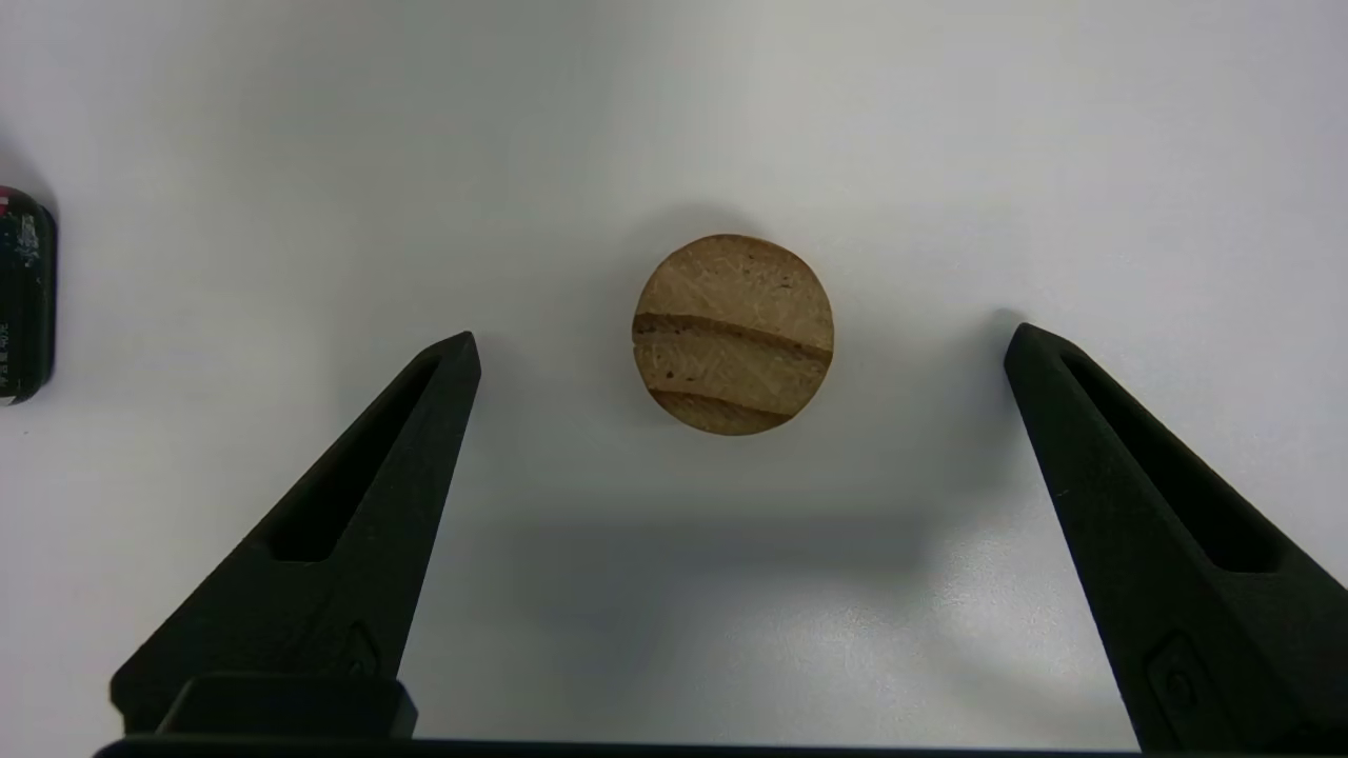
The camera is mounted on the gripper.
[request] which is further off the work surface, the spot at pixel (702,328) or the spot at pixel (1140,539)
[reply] spot at pixel (1140,539)
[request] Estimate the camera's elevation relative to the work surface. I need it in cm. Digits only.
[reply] 13.1
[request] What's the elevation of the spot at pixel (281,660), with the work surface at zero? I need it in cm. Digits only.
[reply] 7.4
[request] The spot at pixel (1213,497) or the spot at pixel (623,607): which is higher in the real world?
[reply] spot at pixel (1213,497)
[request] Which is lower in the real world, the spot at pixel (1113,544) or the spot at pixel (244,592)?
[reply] spot at pixel (1113,544)
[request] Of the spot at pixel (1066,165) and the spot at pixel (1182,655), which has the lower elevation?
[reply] spot at pixel (1066,165)
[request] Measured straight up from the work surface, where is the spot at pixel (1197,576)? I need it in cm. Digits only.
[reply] 6.0
